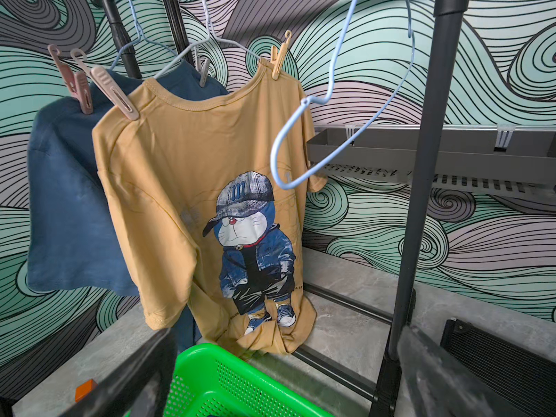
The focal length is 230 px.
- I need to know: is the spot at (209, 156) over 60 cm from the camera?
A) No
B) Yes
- A
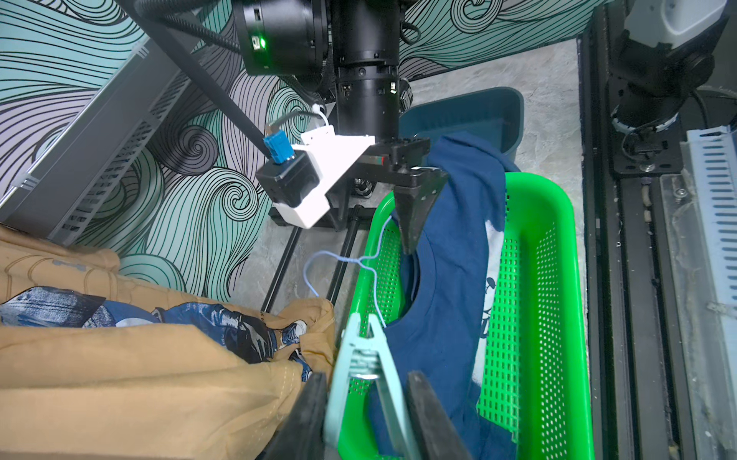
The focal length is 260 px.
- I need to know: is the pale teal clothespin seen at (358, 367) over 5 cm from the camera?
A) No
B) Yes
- B
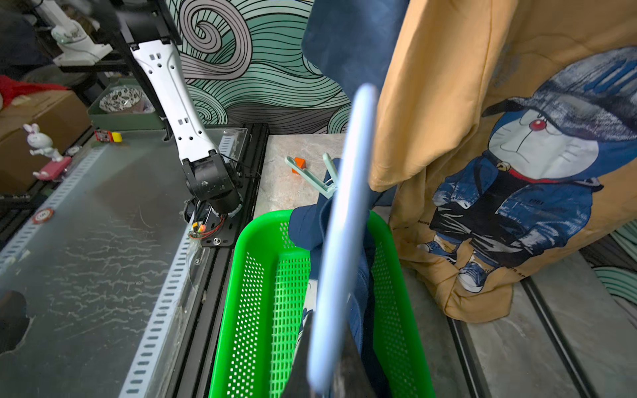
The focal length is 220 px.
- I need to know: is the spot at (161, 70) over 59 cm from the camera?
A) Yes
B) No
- B
